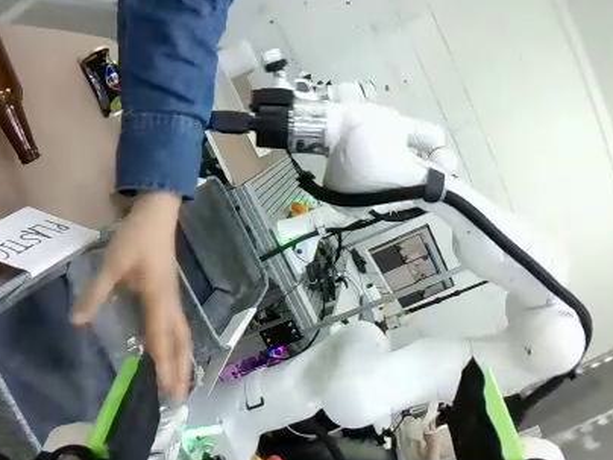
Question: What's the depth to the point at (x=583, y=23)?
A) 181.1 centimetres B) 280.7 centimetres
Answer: B

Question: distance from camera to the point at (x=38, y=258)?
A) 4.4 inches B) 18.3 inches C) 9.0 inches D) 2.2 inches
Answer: B

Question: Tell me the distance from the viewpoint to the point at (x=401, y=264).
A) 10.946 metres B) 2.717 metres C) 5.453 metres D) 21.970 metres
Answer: B

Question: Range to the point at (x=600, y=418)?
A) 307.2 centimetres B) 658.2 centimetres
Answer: A

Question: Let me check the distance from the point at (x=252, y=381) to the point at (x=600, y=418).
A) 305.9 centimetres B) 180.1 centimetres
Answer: A

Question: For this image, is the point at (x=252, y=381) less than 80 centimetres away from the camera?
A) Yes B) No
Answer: B

